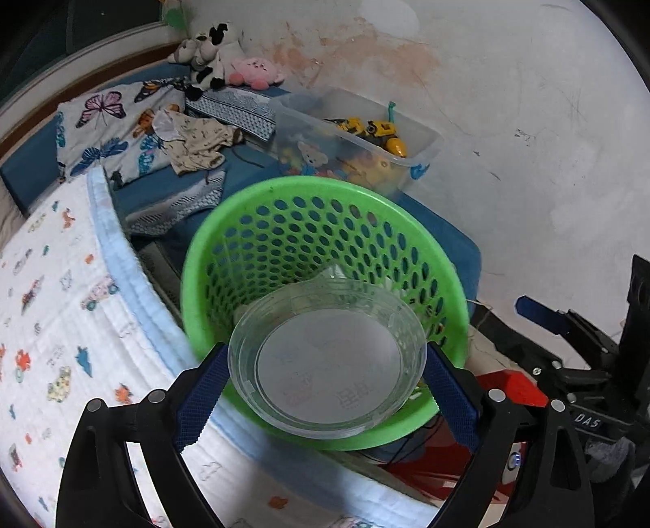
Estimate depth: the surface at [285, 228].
~0.304 meters
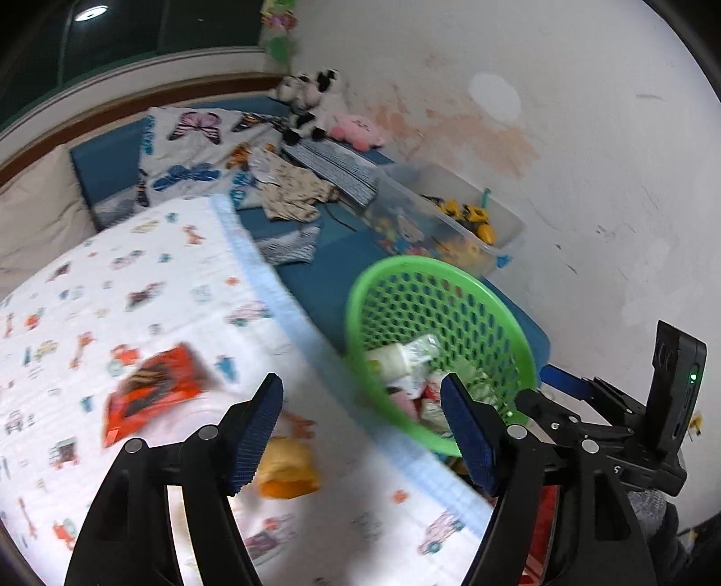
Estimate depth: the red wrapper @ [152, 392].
~0.153 meters
